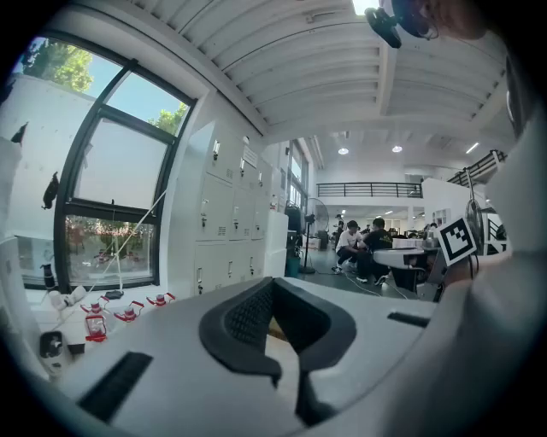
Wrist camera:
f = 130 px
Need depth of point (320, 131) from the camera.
1779 mm
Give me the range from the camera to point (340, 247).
2561 mm
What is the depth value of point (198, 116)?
1060 mm
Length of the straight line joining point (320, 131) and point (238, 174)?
1637 mm
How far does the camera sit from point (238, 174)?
1043 mm
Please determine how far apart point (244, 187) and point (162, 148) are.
1011 mm
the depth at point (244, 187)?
1117 mm
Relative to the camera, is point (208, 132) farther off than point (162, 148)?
no
